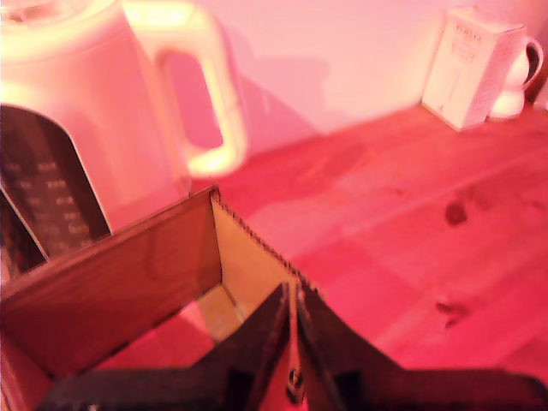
Say the depth of the cardboard dice tower seen at <129, 282>. I need it in inches. Reply in plain English.
Answer: Its depth is about 11.7 inches.
Need the farther of point <460, 347> and point <431, 152> from the camera. Reply in plain English.
Answer: That would be point <431, 152>.
Less than 5 inches between the lens and point <79, 109>?
Answer: No
Quick one: how much further out is point <351, 78> than point <366, 291>? I need it in inches. Reply in plain English.
Answer: Looks like 7.3 inches.
From the camera, how far is point <423, 38>? I need it in inches. Reply in plain English.
Answer: Its depth is about 22.9 inches.
Work out how far point <429, 143> is from the camera's viewpoint. I need it in inches. Reply in plain English.
Answer: Estimated at 21.7 inches.
What is the Euclidean distance between point <423, 38> and the cardboard dice tower seen at <129, 282>? I need it in inches. Reply in plain English.
Answer: Approximately 21.1 inches.
how far is point <79, 109> from point <429, 143> in real life
I need it in inches. Reply in plain English.
Answer: Around 17.7 inches.
